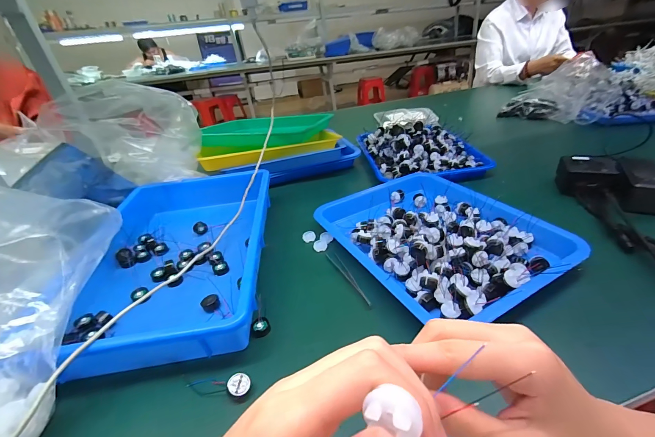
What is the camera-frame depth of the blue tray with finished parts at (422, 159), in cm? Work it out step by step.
Edge pixels: (367, 160), (492, 160)
Physical span across the view ≈ 29.8 cm
Apparent span = 492 - 367 = 125 px
Focal length ≈ 310 px
Depth = focal length × physical span / apparent span = 310 × 29.8 / 125 = 73.9 cm
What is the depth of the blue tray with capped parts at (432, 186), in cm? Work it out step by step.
Edge pixels: (314, 212), (590, 253)
Physical span across the view ≈ 42.7 cm
Apparent span = √((590 - 314)² + (253 - 212)²) = 279 px
Depth = focal length × physical span / apparent span = 310 × 42.7 / 279 = 47.4 cm
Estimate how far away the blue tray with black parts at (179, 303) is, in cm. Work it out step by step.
Edge pixels: (265, 170), (62, 383)
Physical span across the view ≈ 42.7 cm
Apparent span = √((265 - 62)² + (383 - 170)²) = 294 px
Depth = focal length × physical span / apparent span = 310 × 42.7 / 294 = 45.0 cm
